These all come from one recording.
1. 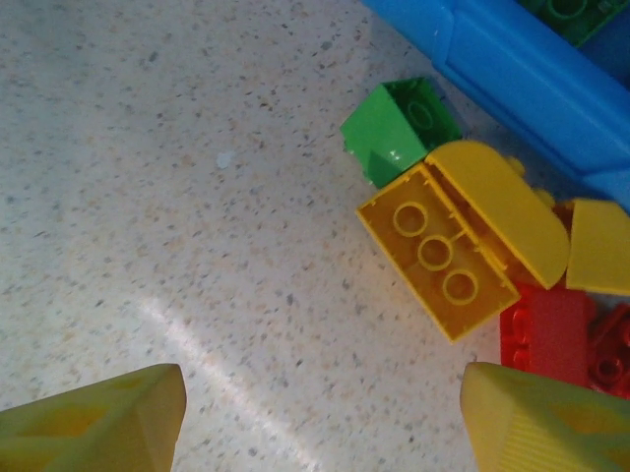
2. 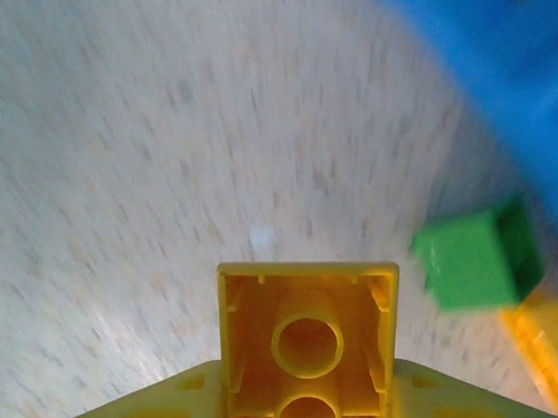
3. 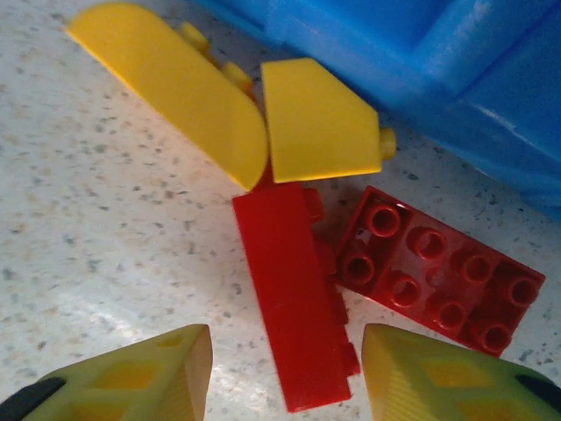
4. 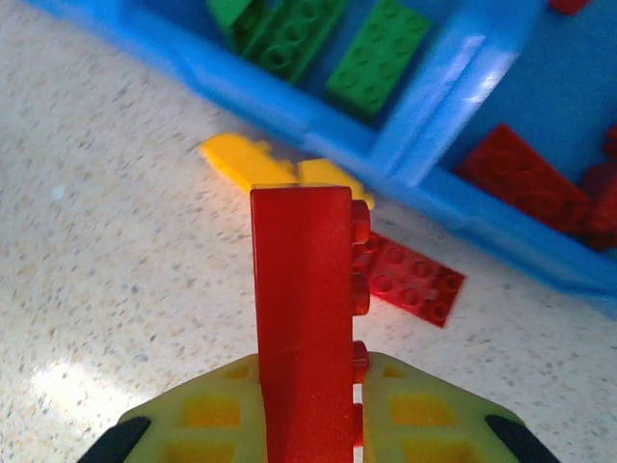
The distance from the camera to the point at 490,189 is 8 in.
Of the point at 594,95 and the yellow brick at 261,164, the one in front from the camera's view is the yellow brick at 261,164.
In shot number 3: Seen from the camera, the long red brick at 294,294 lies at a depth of 4 in.
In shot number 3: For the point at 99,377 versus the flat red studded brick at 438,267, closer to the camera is the point at 99,377.
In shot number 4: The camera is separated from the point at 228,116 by 9 in.
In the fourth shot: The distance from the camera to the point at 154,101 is 9 in.
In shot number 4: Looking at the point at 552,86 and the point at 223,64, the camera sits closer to the point at 223,64.
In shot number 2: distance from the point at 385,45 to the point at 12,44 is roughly 6 in
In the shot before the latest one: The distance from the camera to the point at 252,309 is 5 in.
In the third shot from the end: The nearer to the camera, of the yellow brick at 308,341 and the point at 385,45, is the yellow brick at 308,341.
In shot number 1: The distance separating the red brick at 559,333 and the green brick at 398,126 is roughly 4 in.
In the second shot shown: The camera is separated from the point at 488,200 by 6 in.
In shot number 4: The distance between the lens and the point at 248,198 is 9 in.
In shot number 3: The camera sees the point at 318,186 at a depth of 5 in.
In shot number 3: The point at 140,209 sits 5 in from the camera.
